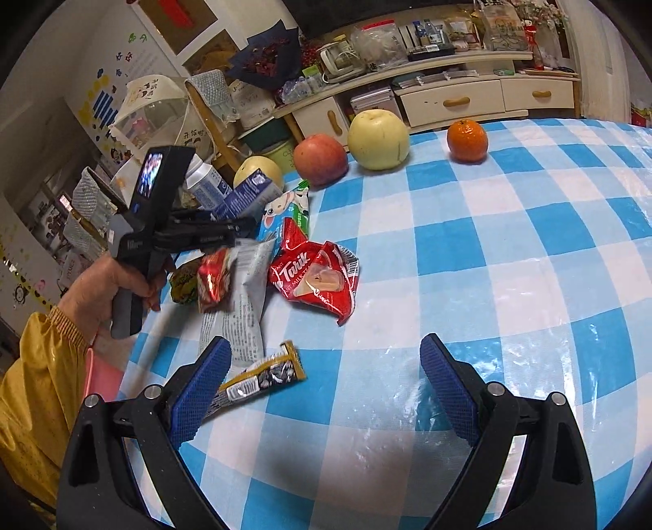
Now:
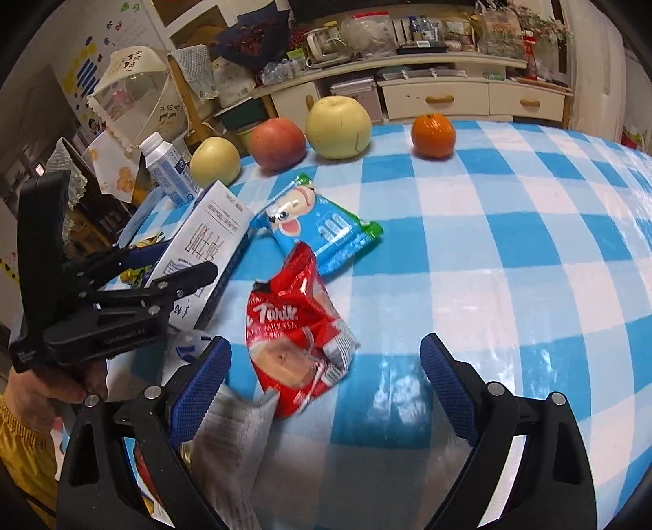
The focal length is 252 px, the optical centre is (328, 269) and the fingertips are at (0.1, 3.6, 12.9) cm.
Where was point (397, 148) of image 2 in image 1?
[435, 155]
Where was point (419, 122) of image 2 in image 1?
[453, 128]
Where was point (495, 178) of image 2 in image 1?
[528, 175]
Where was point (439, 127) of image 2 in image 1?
[473, 132]
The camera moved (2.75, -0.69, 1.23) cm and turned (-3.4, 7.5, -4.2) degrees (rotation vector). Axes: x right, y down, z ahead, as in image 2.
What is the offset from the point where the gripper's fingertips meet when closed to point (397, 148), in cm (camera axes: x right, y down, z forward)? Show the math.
Same point in image 1: (435, 155)
Lens distortion: too large to triangulate
Depth by eye ≈ 27.2 cm
Right of the camera ≈ 8.4 cm
Down from the camera ≈ -14.7 cm
Offset = (right, down, depth) - fingertips = (8.4, -14.7, 27.2) - (0.1, 3.6, 12.9) = (8.3, -18.3, 14.3) cm
Would closing now pinch that exact spot? no
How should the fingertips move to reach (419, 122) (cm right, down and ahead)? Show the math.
Same point in image 1: (453, 128)
Lens distortion: too large to triangulate
Depth by eye ≈ 22.3 cm
Right of the camera ≈ 9.8 cm
Down from the camera ≈ -15.8 cm
Offset = (right, down, depth) - fingertips = (9.8, -15.8, 22.3) - (0.1, 3.6, 12.9) = (9.7, -19.4, 9.4) cm
Would closing now pinch that exact spot? no
